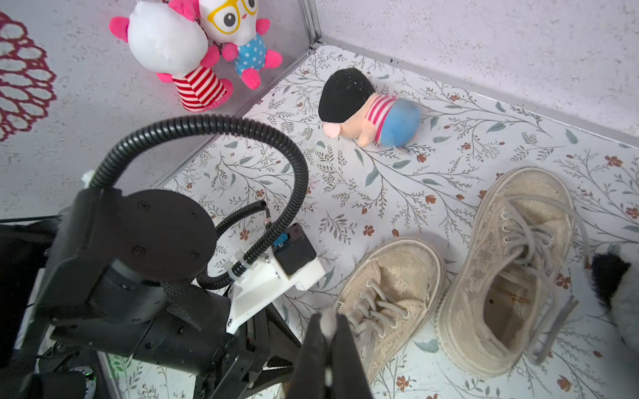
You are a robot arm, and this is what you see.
[request] How far are the spot at pixel (359,211) and the spot at pixel (91,2) from each other?
[A] 350.1 cm [B] 186.0 cm [C] 52.5 cm [D] 98.8 cm
[reply] C
[request] What depth does the camera see the spot at pixel (64,3) at?
[A] 74.3 cm [B] 37.4 cm
[reply] B
[request] i need the depth for the spot at pixel (248,226)
[A] 43.0 cm [B] 24.4 cm [C] 75.8 cm
[reply] A
[request] Could you estimate how far the spot at pixel (70,131) is from the camera?
[A] 75.2 cm [B] 45.6 cm
[reply] B
